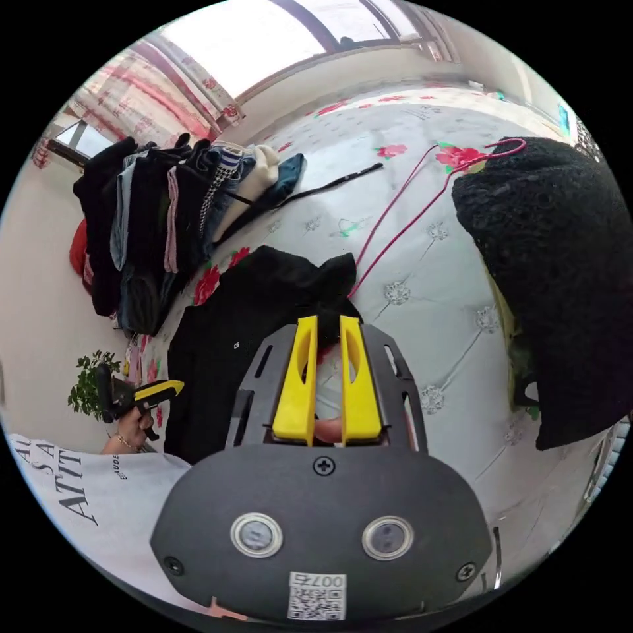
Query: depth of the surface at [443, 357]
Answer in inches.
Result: ~7.0 in.
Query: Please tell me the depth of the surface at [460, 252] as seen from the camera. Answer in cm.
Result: ~19.5 cm.
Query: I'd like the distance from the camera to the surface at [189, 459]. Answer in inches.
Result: ~12.3 in.
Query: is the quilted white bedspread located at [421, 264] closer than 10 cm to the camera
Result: No.
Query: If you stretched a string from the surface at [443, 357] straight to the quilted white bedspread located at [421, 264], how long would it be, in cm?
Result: ~12.3 cm.
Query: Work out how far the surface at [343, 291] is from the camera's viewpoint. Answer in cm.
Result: ~25.1 cm.
